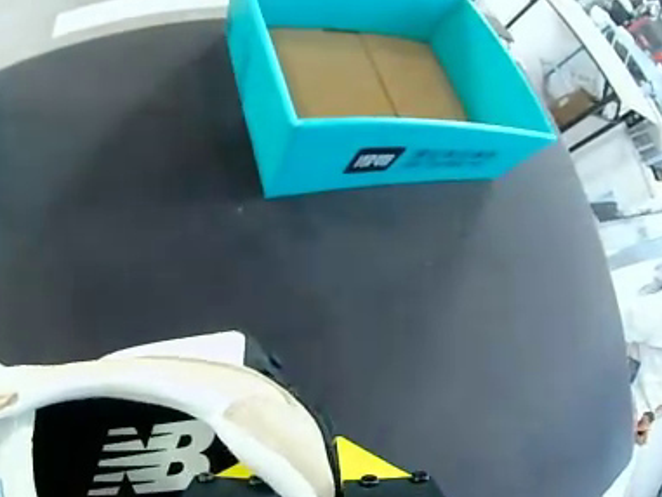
### Camera-to-point (577, 152) range? I need it in mm. Digits only.
1904

### How far does point (315, 360) lie from the point of view of this shot? I need it in mm. Digits only.
366

### What is the Euclidean distance between point (315, 360) and point (461, 70)? I need it in mm. Digits only.
517

### How far apart, point to point, are point (463, 112) and point (266, 122)? I need it in mm. Digits only.
373

### which is deeper point (438, 308) or point (461, 70)
point (461, 70)

